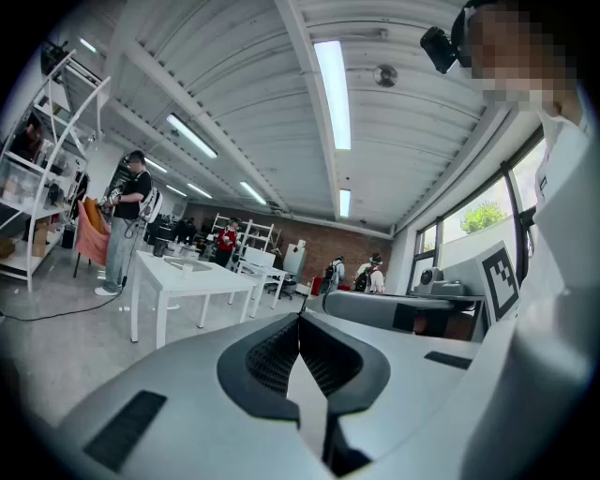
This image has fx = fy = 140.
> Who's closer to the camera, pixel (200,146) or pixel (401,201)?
Pixel (200,146)
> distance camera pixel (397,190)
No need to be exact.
~2.5 m
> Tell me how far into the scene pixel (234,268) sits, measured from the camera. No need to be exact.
~4.8 m
